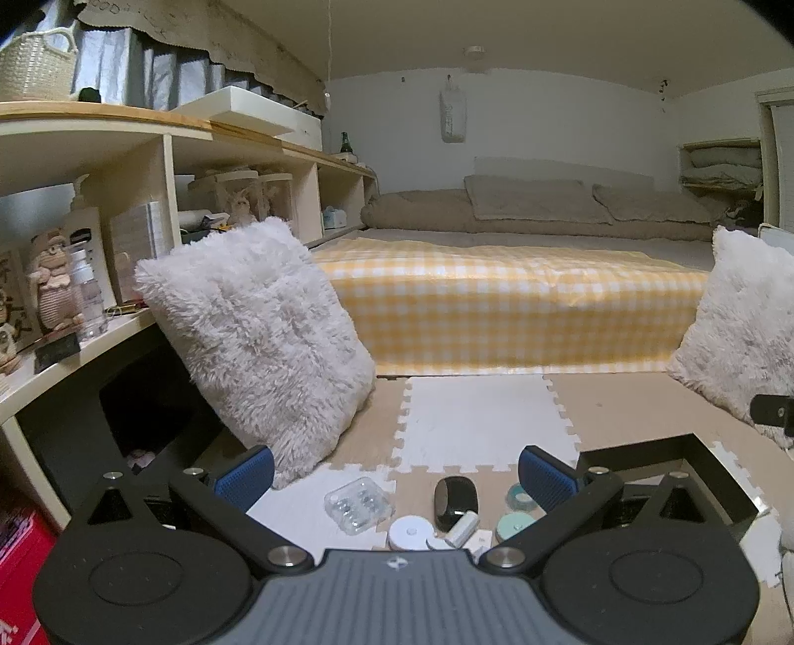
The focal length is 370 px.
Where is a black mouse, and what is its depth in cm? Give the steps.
Pixel: (454, 501)
Edge pixels: (433, 504), (478, 504)
Apparent size = 478 − 433 = 45 px
True size ≈ 5.3 cm
Distance from the camera = focal length × true size / apparent size = 370 × 5.3 / 45 = 43.6 cm
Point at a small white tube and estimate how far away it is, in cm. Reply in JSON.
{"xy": [463, 527], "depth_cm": 35.5}
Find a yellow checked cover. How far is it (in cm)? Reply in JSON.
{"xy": [516, 308], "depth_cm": 66.8}
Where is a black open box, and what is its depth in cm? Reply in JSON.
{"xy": [645, 449], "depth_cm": 40.8}
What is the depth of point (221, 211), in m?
0.714
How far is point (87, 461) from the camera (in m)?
0.312
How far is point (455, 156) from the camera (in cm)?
182.8
